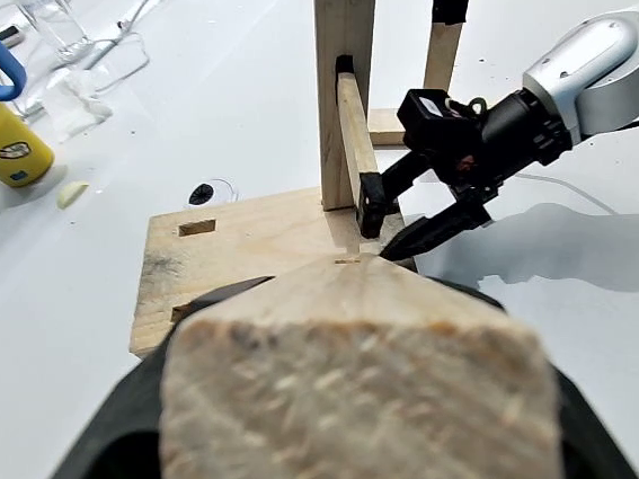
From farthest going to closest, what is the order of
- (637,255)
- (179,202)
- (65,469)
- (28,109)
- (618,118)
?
(28,109), (179,202), (637,255), (618,118), (65,469)

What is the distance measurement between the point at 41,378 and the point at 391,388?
0.38 metres

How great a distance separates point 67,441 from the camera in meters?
0.27

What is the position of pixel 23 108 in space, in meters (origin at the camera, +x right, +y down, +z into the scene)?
(-0.438, -0.192, 0.547)

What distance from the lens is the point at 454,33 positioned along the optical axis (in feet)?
0.90

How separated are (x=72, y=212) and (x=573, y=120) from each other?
0.49m

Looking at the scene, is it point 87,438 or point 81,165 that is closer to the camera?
point 87,438

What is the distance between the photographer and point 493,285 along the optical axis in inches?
10.76

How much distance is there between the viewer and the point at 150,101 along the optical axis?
0.51 meters

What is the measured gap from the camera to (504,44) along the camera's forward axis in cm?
43.4

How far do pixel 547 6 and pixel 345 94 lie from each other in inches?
17.45

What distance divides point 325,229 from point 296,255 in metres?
0.04

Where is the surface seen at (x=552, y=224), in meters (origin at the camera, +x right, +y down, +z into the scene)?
(0.207, -0.013, 0.293)

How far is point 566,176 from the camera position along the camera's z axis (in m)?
0.32

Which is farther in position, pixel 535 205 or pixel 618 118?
pixel 535 205

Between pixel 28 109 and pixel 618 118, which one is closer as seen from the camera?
pixel 618 118

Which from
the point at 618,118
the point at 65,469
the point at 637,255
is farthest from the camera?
the point at 637,255

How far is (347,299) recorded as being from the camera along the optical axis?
6.1 centimetres

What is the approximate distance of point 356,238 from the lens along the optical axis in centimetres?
29.2

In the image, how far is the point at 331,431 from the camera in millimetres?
46

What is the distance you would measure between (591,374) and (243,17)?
0.66m

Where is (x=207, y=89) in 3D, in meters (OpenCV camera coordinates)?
(-0.152, -0.205, 0.497)

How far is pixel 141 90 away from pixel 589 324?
60.5cm
